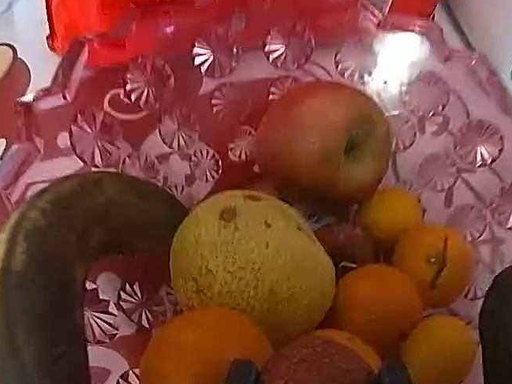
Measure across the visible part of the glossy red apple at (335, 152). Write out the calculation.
Real span ≈ 6.6 cm
Edge pixels: (266, 111), (383, 180)
Apparent span = √((383 − 266)² + (180 − 111)²) = 136 px
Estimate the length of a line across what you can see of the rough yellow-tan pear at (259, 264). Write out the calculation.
Real span ≈ 6.1 cm
Edge pixels: (176, 233), (333, 293)
Apparent span = √((333 − 176)² + (293 − 233)²) = 168 px
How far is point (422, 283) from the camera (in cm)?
21.0
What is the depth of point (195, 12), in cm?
23.1
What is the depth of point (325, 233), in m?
0.222
